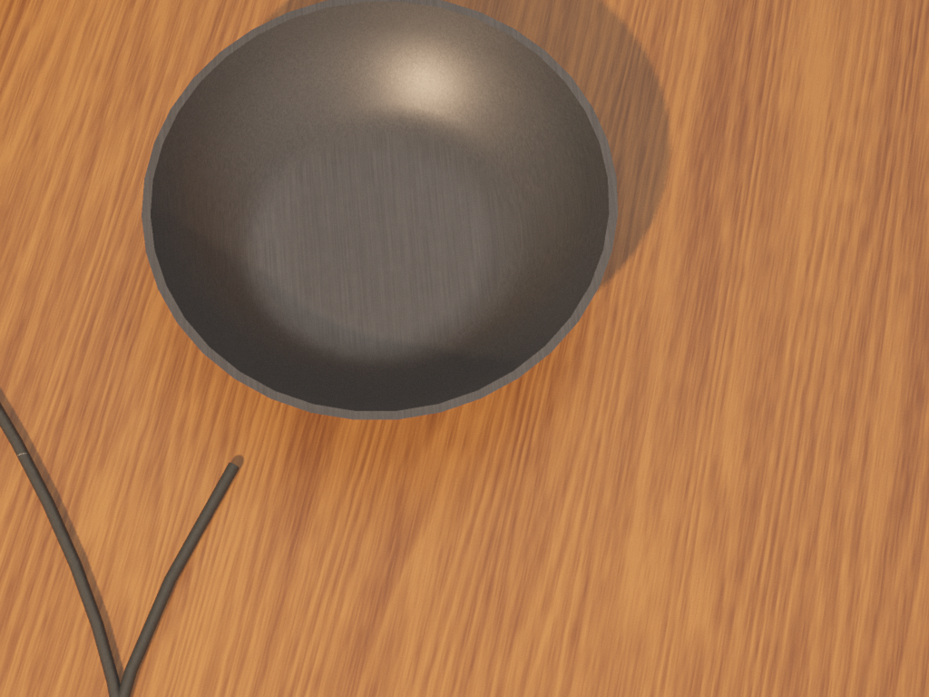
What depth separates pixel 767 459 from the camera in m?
0.607

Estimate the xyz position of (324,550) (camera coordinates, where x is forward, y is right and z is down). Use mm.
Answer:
(595, -47, 68)

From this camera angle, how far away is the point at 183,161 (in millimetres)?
619

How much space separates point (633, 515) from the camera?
599 millimetres

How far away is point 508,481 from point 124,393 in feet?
0.450

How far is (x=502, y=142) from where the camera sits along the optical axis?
0.640 meters

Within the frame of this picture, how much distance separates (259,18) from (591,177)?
151 mm

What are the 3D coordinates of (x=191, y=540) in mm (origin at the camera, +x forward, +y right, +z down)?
(592, -91, 64)

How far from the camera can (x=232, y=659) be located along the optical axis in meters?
0.581

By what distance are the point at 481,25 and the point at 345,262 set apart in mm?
97

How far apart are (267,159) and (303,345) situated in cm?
7.4

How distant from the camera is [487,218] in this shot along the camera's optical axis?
637 millimetres

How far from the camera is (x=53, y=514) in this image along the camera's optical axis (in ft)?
1.955

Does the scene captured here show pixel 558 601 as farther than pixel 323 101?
No

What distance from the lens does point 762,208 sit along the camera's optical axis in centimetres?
64.3

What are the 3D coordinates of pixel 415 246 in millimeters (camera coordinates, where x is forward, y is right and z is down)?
(633, -17, -36)

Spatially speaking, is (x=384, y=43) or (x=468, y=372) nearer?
(x=468, y=372)

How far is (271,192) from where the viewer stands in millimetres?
640

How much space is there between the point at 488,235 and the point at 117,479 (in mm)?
156

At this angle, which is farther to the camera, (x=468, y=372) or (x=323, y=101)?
(x=323, y=101)
